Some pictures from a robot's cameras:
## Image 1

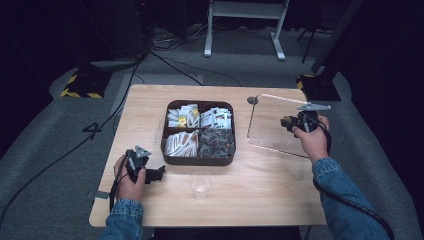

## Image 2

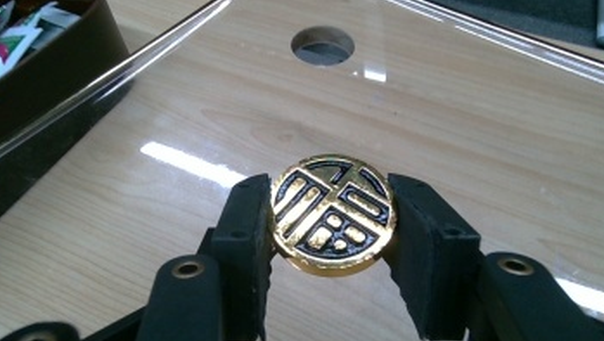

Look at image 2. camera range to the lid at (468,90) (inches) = 10.7
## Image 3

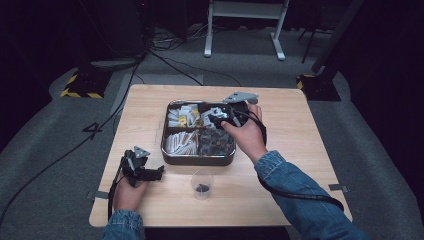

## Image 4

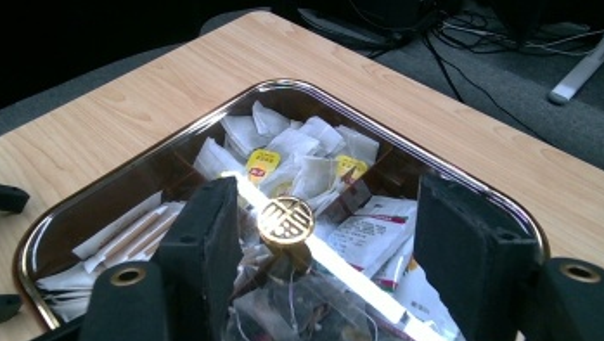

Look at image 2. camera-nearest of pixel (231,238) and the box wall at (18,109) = pixel (231,238)
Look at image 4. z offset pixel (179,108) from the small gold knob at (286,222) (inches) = 7.3
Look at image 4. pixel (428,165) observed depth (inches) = 11.0
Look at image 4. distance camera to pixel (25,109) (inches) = 49.3
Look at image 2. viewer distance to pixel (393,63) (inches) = 11.4
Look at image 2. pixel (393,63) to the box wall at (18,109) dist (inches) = 9.6
